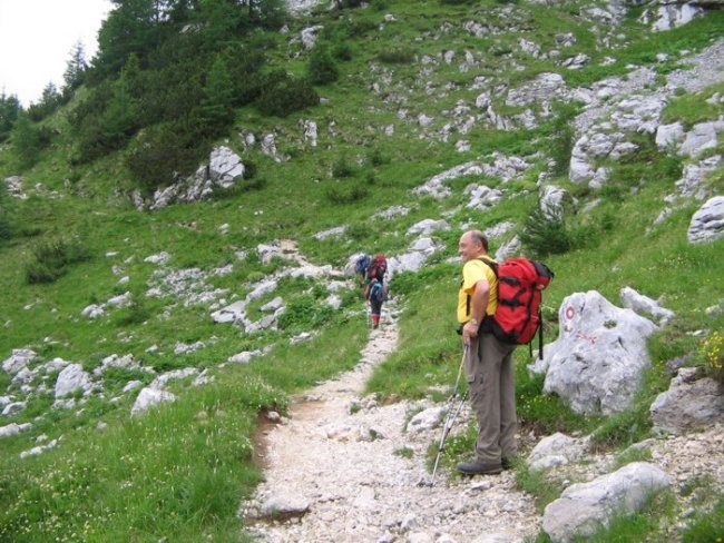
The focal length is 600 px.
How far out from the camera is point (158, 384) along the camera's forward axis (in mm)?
16094

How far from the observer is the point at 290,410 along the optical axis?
11.1m

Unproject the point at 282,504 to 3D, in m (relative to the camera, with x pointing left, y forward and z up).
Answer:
(0.86, 6.50, -2.53)

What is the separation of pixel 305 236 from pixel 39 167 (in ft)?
84.4

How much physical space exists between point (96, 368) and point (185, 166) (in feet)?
59.7

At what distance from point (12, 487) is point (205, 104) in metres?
32.7

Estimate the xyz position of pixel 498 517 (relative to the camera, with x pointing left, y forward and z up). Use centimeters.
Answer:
(-128, 563, -232)

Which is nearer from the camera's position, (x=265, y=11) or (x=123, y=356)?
(x=123, y=356)

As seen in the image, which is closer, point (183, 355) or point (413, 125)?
point (183, 355)

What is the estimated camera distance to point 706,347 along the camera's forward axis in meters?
6.11

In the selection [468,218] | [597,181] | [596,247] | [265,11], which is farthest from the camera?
[265,11]

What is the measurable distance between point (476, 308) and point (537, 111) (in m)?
30.7

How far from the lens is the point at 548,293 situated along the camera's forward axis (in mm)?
12461

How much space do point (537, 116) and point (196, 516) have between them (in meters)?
32.2

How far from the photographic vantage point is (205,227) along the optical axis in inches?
1197

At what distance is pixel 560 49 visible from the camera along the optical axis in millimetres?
40875

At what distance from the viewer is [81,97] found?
183ft

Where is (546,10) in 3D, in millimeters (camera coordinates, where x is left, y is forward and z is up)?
(-14337, 46656, 20314)

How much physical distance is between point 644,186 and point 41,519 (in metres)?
15.8

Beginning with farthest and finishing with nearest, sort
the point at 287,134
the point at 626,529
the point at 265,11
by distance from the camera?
the point at 265,11, the point at 287,134, the point at 626,529

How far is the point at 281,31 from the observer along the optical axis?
5128 centimetres

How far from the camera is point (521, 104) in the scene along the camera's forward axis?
116ft
